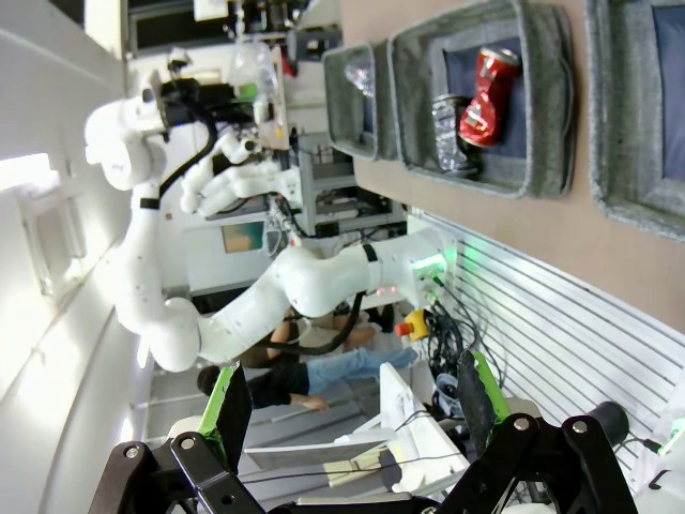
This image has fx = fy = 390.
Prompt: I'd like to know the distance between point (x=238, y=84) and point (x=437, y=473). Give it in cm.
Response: 101.2

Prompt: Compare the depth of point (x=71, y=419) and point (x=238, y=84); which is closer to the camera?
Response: point (x=238, y=84)

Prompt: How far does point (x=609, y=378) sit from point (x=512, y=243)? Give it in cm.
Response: 28.8

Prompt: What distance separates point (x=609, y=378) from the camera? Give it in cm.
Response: 50.6

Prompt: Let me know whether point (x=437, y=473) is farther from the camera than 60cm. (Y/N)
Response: Y.

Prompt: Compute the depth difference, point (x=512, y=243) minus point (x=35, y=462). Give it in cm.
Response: -100.2

